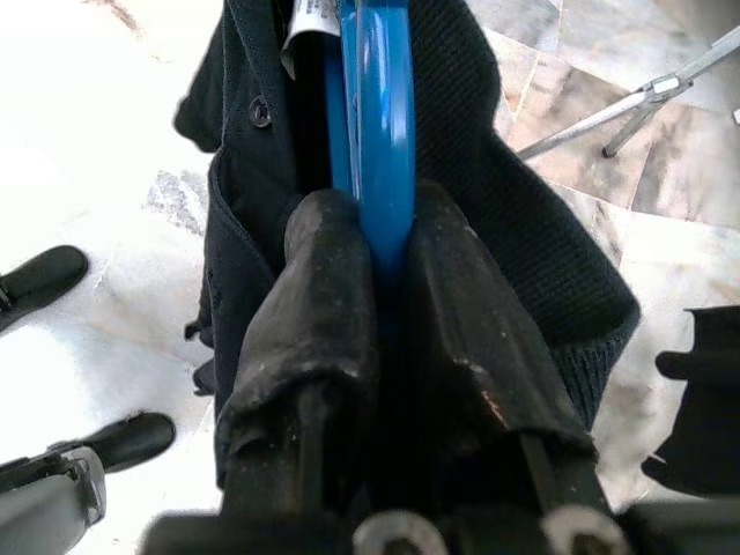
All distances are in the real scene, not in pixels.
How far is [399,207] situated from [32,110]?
3.011 feet

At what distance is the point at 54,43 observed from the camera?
791 mm

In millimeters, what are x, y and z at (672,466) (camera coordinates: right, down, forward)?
(526, 341, 811)

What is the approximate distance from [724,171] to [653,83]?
1.898 ft

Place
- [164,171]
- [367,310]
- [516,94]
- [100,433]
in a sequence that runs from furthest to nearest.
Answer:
[516,94] → [164,171] → [100,433] → [367,310]

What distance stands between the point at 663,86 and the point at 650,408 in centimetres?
62.5

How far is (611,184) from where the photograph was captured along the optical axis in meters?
1.028

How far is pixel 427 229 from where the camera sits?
0.241 ft

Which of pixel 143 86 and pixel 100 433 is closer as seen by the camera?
pixel 100 433

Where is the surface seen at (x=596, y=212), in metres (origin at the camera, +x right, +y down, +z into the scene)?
(0.487, -0.127, 1.006)

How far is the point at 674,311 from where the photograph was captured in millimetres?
1003

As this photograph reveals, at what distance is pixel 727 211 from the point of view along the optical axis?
1088mm

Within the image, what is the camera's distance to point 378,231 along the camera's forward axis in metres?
0.074

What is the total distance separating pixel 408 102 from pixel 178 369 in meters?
0.744

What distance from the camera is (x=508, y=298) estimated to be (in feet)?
0.210

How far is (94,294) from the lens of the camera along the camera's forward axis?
0.721m

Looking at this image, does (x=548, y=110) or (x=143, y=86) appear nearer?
(x=143, y=86)

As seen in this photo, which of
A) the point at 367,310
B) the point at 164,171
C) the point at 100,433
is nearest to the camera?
the point at 367,310

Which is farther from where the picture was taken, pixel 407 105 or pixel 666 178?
pixel 666 178

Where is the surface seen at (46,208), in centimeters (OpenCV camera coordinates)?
(-50.9, -9.8, 73.2)

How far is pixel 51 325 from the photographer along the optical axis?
0.698 m

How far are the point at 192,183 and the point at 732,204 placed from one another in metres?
1.192

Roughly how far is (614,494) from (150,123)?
1095 mm
